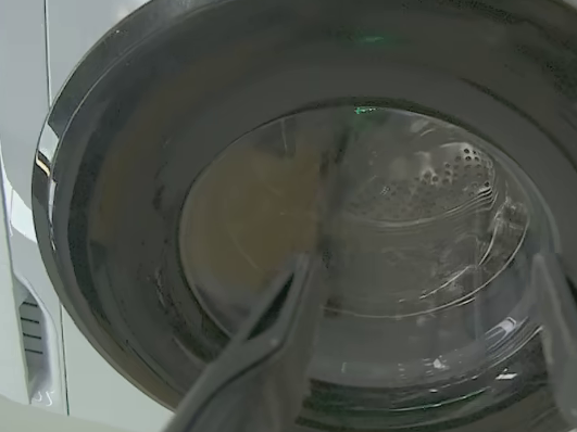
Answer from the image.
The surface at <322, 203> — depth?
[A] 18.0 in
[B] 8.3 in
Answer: A
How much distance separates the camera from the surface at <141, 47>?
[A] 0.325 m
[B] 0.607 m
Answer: A
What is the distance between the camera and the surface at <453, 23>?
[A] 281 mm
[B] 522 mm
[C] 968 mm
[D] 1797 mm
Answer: A
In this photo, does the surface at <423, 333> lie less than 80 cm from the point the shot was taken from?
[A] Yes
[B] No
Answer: A
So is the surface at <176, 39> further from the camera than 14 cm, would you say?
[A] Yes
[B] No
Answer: A
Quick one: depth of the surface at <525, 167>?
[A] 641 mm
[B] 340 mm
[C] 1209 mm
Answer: B
